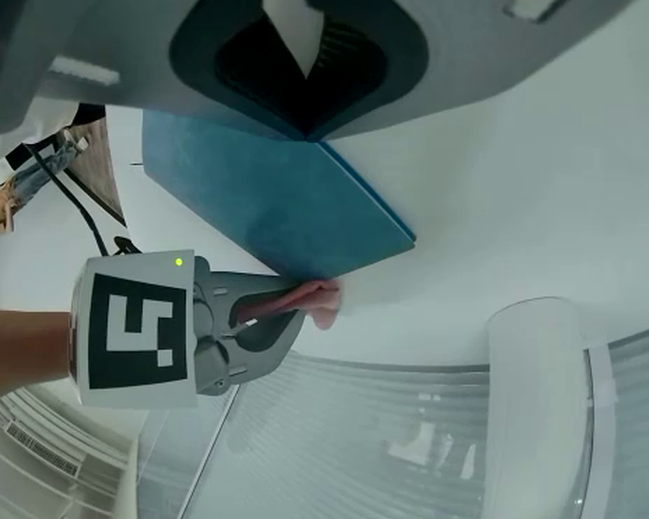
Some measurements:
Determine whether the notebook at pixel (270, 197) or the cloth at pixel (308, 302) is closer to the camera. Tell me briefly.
The notebook is closer.
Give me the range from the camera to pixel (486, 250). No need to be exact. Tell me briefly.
Depth: 133 mm.
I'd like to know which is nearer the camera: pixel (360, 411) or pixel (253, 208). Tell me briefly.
Pixel (253, 208), by the look of it.
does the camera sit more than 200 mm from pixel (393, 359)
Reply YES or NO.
YES
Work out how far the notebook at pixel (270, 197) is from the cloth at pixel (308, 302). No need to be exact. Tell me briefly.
About 115 mm, straight-line.
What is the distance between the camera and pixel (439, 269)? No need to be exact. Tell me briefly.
Looks like 164 mm.
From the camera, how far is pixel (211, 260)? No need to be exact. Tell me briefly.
I'd estimate 311 mm.
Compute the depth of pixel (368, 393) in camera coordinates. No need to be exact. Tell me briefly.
Looks like 447 mm.
